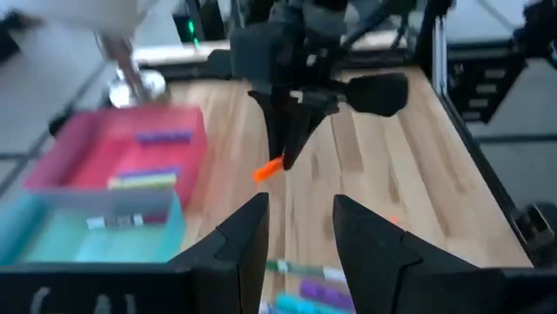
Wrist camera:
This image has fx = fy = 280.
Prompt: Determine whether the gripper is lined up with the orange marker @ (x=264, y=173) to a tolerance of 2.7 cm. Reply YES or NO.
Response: NO

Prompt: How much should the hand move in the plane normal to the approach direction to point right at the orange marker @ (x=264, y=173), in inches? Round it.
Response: Move the gripper 1 in to the left and 2 in down.

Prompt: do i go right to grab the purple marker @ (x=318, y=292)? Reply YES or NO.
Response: YES

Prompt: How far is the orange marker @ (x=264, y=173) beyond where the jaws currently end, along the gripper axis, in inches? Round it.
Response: About 6 in.

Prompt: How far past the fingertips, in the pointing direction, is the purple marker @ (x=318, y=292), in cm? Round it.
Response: 17 cm ahead.

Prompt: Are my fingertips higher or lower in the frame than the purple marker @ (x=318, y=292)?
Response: In the frame, the fingertips appear higher than the purple marker @ (x=318, y=292).

